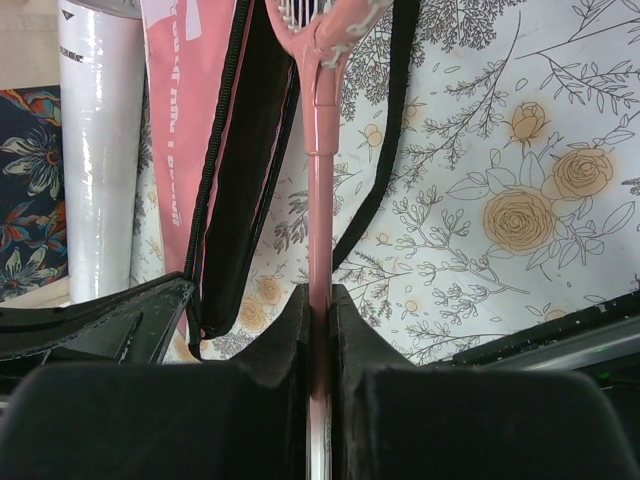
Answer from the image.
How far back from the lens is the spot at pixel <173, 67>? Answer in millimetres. 264 mm
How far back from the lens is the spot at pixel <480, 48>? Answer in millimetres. 214 mm
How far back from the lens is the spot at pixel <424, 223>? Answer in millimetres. 264 mm
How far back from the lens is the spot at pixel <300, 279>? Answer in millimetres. 341 mm
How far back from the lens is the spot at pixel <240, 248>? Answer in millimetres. 263 mm
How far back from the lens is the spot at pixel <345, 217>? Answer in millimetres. 296 mm
